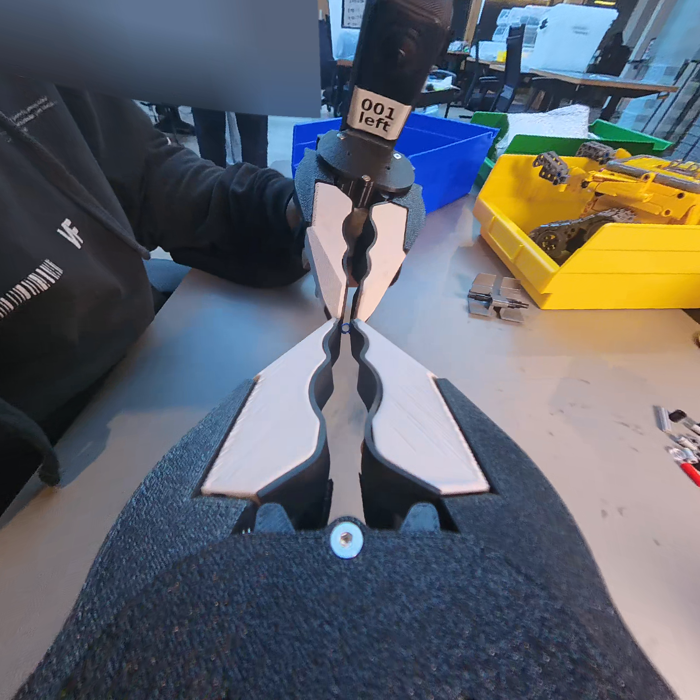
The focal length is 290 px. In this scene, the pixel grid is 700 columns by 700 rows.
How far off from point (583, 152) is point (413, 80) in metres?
0.367

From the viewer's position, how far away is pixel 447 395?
0.089 meters

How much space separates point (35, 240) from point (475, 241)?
46.6 centimetres

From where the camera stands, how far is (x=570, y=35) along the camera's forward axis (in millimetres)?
2783

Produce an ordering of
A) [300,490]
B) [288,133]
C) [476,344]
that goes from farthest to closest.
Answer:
[288,133] → [476,344] → [300,490]

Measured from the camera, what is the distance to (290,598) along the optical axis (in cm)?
4.5

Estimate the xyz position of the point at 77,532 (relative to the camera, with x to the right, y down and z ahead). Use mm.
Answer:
(-152, 102, 164)

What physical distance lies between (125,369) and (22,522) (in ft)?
0.369

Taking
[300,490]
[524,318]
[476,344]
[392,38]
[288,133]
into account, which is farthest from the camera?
[288,133]

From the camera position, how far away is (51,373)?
0.183m

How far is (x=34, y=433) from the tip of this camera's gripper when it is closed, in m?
0.182

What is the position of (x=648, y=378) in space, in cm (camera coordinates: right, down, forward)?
(27.0, 2.6, 26.6)

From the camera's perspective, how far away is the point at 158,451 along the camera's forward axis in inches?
7.78

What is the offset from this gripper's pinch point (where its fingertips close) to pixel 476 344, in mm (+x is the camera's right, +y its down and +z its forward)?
(123, 9, 133)

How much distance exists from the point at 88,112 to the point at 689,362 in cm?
58.6

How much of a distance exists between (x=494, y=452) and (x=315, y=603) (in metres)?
0.051

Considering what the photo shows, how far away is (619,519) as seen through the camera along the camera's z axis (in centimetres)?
18.4

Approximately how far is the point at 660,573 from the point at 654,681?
0.199 metres

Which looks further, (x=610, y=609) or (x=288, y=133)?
(x=288, y=133)

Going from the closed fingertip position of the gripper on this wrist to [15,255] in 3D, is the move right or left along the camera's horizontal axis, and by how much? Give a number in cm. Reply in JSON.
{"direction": "left", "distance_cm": 18.3}

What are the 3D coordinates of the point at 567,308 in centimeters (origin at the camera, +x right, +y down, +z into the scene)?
(24.2, -4.7, 32.7)

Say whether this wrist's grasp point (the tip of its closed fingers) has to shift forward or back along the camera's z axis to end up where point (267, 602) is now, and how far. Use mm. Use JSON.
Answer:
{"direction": "back", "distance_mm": 108}

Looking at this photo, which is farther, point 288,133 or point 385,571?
point 288,133

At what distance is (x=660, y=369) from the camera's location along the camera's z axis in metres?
0.275

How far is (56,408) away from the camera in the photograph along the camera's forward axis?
191 millimetres

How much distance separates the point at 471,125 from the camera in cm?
51.7

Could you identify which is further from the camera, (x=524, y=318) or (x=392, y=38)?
(x=524, y=318)
